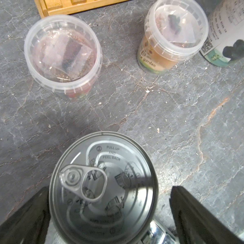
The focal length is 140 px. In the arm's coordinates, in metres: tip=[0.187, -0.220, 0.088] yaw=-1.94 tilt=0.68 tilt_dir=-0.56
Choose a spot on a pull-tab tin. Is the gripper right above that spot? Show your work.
Pull-tab tin: pixel (102, 185)
Going straight down, the gripper lands at: (110, 195)
Gap right in the image ≈ -0.006 m
Gap up in the image ≈ 0.007 m
Image right, in the arm's axes = (cos(yaw), sin(yaw)) = (cos(-1.94), sin(-1.94)) = (-0.361, -0.933)
Image up, in the arm's axes = (-sin(yaw), cos(yaw)) = (0.933, -0.361)
Move = gap right · image right + gap up · image up = -0.006 · (-0.361, -0.933) + 0.007 · (0.933, -0.361) = (0.009, 0.003) m
New position = tip + move = (0.187, -0.220) + (0.009, 0.003) = (0.196, -0.217) m
Distance to move = √(0.009² + 0.003²) = 0.009 m
Lined up (within 0.02 m)? 0.009 < 0.02, so yes
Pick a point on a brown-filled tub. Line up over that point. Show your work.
Brown-filled tub: pixel (172, 36)
Going straight down, the gripper lands at: (110, 195)
Gap right in the image ≈ 0.072 m
Gap up in the image ≈ 0.141 m
Image right, in the arm's axes = (cos(yaw), sin(yaw)) = (cos(-1.94), sin(-1.94)) = (-0.361, -0.933)
Image up, in the arm's axes = (-sin(yaw), cos(yaw)) = (0.933, -0.361)
Move = gap right · image right + gap up · image up = 0.072 · (-0.361, -0.933) + 0.141 · (0.933, -0.361) = (0.106, -0.118) m
New position = tip + move = (0.187, -0.220) + (0.106, -0.118) = (0.293, -0.338) m
Distance to move = √(0.106² + (-0.118)²) = 0.159 m
Already lined up (within 0.02 m)? 0.159 ≥ 0.02, so no
